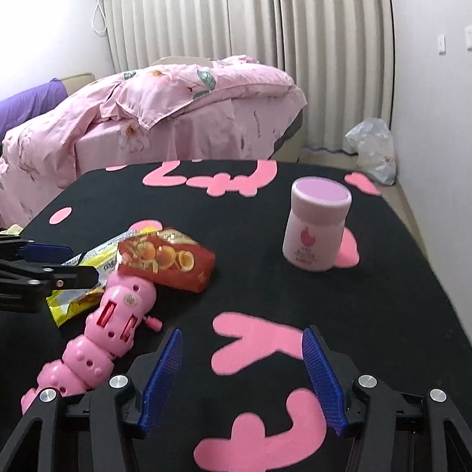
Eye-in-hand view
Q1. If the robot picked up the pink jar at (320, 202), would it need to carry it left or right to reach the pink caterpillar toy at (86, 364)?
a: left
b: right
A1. a

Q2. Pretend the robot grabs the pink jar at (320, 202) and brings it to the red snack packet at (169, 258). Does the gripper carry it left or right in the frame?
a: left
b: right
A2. a

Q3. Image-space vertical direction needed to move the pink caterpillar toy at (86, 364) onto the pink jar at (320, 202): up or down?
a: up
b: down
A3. a

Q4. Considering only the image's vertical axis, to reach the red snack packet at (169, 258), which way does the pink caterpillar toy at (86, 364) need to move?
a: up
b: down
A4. a

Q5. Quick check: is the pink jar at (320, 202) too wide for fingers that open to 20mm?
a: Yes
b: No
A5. a

